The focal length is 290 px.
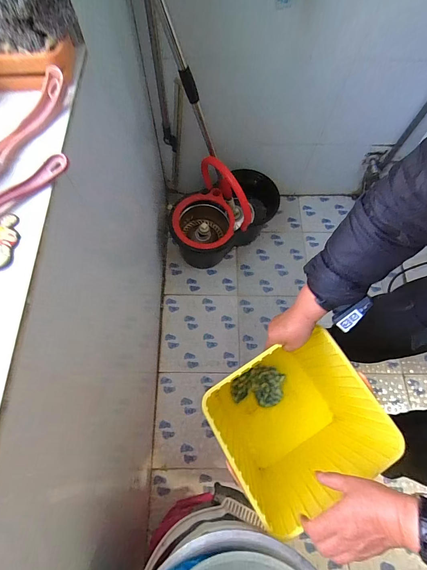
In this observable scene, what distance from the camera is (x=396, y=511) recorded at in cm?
36.1

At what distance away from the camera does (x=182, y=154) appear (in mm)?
1182

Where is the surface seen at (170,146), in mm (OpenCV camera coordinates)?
(-169, -546, 1125)

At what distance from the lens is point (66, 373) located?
1041 mm

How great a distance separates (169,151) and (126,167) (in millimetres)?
193

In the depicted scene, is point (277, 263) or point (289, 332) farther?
point (277, 263)

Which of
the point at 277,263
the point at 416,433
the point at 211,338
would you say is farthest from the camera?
the point at 277,263

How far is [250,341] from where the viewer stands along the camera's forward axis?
116.8cm

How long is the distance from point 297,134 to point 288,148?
0.072m

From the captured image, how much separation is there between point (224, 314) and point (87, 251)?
0.605m

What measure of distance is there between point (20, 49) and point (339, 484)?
0.717m

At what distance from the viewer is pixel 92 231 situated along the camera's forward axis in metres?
1.160

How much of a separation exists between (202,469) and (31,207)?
99.4 centimetres

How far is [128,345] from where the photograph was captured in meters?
1.135

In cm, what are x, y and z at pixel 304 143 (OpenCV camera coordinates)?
(37.9, -59.4, 121.3)

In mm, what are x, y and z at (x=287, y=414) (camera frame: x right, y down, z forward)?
(185, 322, 745)

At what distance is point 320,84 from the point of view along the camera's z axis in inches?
39.11

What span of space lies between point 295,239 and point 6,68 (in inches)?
47.91

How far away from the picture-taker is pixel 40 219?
0.322 m

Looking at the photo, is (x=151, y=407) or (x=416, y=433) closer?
(x=416, y=433)

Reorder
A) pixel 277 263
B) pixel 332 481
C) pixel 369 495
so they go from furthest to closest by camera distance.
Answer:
pixel 277 263 > pixel 332 481 > pixel 369 495

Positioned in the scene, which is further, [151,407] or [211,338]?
[211,338]

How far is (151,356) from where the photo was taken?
113.4cm
